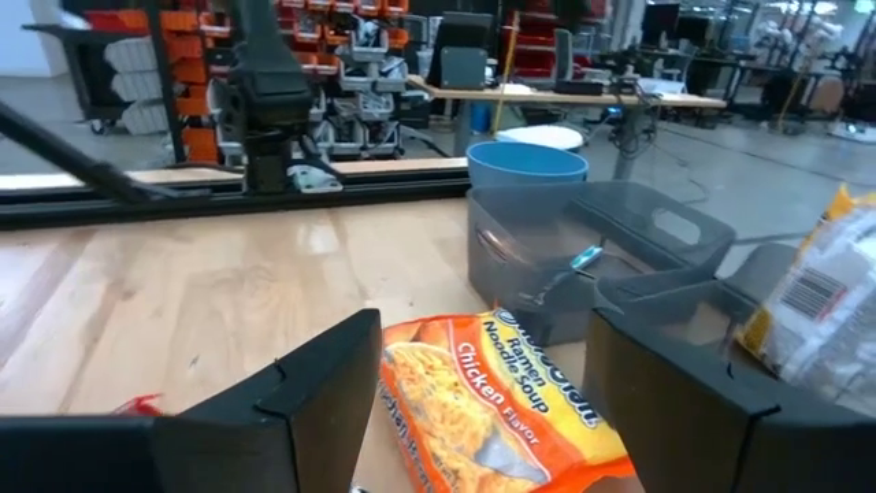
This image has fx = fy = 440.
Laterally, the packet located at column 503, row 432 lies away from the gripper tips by 21 mm right.
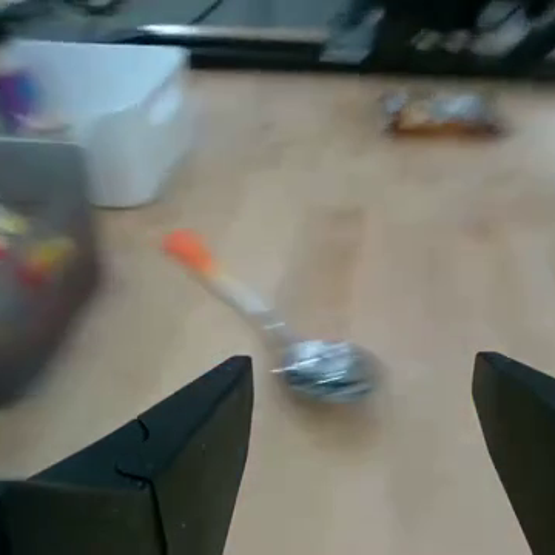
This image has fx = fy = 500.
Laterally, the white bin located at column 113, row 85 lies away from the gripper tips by 192 mm left.
